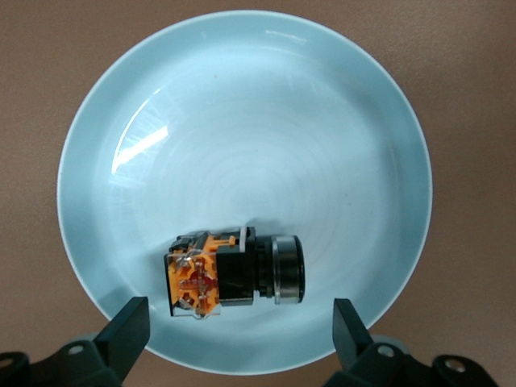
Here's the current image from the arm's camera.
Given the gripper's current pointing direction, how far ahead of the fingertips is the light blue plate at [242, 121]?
6 millimetres
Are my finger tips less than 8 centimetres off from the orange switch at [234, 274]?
Yes
